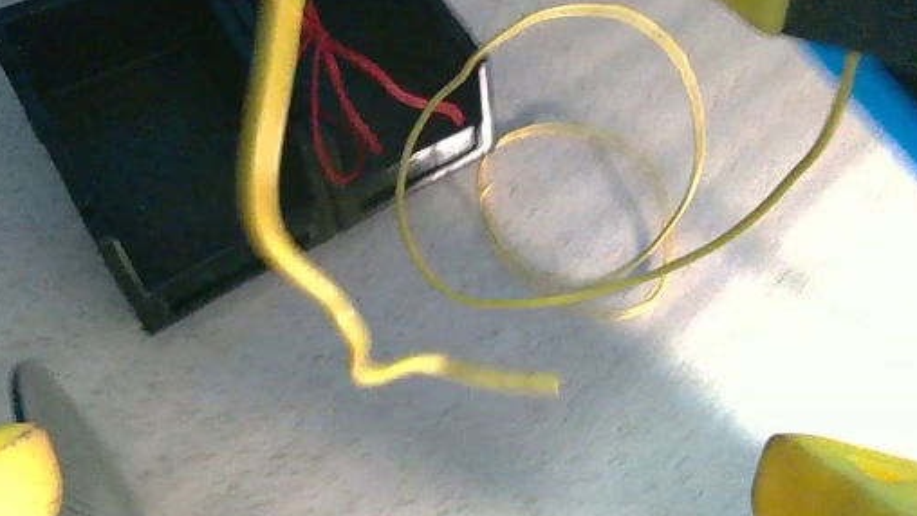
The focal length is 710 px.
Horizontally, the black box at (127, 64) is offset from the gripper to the left.
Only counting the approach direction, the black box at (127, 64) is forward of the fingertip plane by 14.5 in.
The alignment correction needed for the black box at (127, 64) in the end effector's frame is 7.0 in to the left and 1.8 in down.
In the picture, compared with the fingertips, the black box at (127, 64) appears higher.
